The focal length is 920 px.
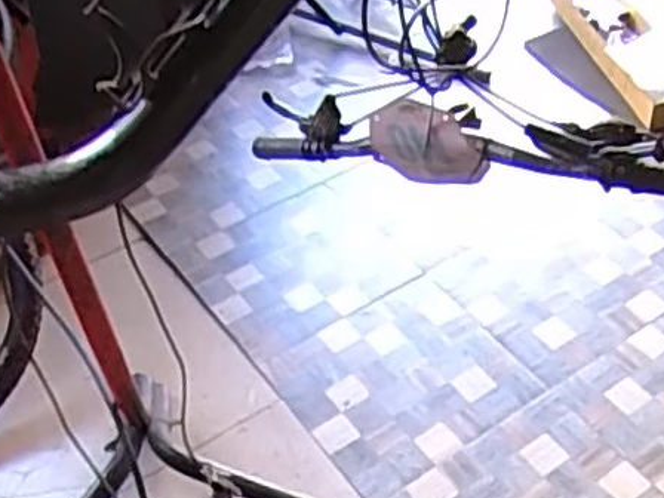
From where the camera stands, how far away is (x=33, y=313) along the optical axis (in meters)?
1.661

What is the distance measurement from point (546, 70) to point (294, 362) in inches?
42.75

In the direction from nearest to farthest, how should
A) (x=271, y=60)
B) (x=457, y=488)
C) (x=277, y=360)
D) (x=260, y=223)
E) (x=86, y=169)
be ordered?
1. (x=86, y=169)
2. (x=457, y=488)
3. (x=277, y=360)
4. (x=260, y=223)
5. (x=271, y=60)

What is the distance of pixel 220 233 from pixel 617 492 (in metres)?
1.024

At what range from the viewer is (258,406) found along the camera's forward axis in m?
1.705

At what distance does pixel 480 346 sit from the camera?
173.4 centimetres

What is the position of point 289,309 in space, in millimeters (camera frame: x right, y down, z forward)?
(-81, 121, 1875)

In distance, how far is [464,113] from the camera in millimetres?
1108

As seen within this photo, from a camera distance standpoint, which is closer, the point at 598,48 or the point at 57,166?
the point at 57,166

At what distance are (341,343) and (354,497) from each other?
336mm

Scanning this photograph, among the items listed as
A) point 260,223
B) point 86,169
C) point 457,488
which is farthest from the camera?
point 260,223

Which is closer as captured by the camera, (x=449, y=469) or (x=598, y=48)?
(x=449, y=469)

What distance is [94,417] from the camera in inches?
64.45

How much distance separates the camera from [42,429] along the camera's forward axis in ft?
5.717

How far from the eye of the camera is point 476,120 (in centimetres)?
111.0

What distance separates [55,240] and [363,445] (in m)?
0.644

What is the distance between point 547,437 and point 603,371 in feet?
0.608

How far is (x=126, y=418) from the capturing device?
59.29 inches

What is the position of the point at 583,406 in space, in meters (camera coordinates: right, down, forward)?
(0.452, 0.286, 1.602)

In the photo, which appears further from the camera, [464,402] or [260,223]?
[260,223]

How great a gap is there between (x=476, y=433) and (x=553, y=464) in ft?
0.488

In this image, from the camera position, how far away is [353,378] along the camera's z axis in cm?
171.0

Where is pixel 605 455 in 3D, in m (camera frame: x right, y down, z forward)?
(0.471, 0.359, 1.525)
